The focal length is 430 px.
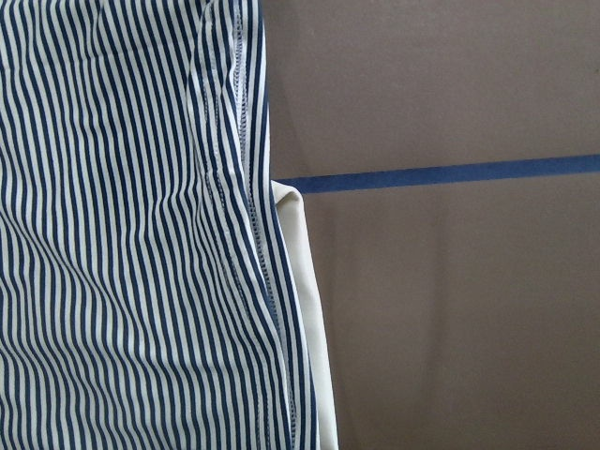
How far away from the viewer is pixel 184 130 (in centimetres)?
25.2

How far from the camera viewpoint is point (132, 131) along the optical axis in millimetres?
259

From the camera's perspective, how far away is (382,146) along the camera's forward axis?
25.6cm

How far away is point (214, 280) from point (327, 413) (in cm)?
10.1

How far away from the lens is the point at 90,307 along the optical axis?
0.256 metres

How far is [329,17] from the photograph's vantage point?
25.8 cm

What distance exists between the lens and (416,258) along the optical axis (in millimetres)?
254

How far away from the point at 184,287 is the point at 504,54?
230 mm

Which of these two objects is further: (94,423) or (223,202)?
(94,423)

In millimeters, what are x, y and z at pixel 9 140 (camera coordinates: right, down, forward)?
(-176, -51, 262)

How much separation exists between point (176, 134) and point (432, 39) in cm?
15.9

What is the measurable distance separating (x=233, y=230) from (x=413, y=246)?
0.105m

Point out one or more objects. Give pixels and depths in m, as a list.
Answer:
- collar (304, 308): 0.251 m

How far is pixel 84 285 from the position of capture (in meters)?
0.256

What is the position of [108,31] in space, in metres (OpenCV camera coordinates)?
(-0.113, -0.113, 0.254)

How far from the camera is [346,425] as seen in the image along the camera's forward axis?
258 mm
